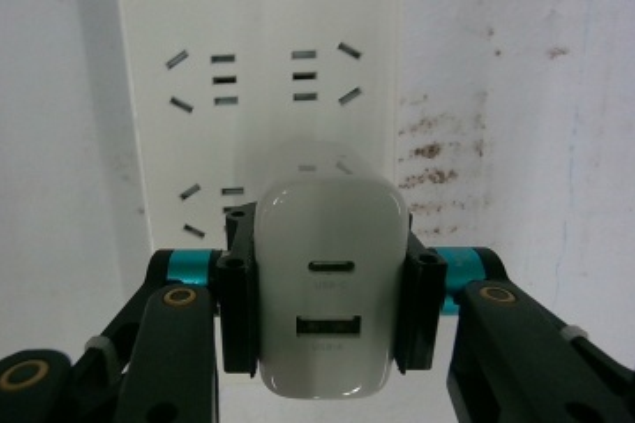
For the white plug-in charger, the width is three centimetres.
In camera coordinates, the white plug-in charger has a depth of eight centimetres.
